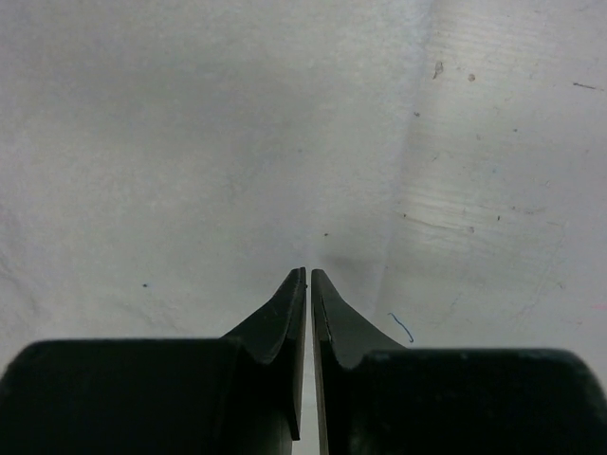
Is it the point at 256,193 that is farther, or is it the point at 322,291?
the point at 256,193

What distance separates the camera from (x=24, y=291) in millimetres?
225

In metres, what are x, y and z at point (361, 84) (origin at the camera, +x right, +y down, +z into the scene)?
(0.023, -0.067, 0.168)

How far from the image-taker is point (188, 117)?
0.586 ft

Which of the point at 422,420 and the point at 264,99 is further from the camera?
the point at 264,99

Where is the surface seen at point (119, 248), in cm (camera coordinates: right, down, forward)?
(-10.8, 0.9, 20.9)

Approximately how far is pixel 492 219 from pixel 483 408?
0.174 m

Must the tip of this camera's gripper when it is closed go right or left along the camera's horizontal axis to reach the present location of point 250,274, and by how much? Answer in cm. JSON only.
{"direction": "left", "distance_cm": 3.2}

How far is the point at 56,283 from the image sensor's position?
221 millimetres

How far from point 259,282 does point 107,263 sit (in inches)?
3.49

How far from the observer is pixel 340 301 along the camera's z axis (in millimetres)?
107

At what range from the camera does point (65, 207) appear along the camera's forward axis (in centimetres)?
20.1

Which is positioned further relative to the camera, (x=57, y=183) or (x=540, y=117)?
(x=57, y=183)

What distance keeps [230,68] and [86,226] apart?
118 millimetres

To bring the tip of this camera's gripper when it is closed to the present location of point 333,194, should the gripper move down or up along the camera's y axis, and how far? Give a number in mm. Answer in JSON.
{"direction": "up", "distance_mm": 37}

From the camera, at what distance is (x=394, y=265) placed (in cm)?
19.9

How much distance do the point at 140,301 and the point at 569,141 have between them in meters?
0.241

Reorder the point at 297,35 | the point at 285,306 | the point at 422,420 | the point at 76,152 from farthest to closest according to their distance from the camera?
the point at 76,152, the point at 297,35, the point at 285,306, the point at 422,420

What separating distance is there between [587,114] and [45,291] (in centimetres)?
30.4

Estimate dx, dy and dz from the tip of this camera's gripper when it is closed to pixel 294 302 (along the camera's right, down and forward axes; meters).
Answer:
(-0.003, 0.002, -0.043)

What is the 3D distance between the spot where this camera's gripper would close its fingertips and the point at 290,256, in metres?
0.053

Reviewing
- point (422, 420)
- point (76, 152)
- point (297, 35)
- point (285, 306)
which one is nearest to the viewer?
point (422, 420)

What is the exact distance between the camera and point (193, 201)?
0.637ft

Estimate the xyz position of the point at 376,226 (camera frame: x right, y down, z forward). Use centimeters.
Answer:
(3.3, -0.4, 19.1)

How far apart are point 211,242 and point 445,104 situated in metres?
0.135

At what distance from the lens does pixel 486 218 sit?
0.185 meters

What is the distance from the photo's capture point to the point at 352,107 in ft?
0.562
